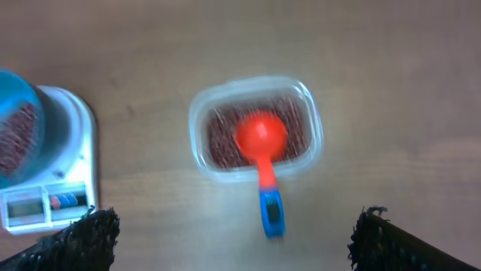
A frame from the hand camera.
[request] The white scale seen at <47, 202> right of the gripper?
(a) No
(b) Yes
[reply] a
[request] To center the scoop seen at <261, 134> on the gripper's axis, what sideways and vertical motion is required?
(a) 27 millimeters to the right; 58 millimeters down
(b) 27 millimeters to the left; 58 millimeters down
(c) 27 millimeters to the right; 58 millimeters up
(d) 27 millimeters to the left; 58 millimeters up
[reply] a
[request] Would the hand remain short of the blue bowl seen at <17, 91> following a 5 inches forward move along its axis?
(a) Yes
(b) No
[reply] a
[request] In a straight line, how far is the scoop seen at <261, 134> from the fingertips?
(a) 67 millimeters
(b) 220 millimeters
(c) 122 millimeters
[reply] b
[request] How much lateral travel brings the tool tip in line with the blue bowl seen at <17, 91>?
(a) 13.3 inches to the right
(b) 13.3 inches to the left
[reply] b
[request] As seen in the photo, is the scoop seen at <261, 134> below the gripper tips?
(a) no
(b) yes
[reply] a
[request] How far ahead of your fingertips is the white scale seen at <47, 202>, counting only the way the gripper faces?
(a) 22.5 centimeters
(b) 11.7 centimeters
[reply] a
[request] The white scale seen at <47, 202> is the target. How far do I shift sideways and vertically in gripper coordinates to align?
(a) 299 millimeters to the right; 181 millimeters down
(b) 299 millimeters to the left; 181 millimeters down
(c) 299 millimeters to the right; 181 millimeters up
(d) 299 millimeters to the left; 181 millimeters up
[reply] b
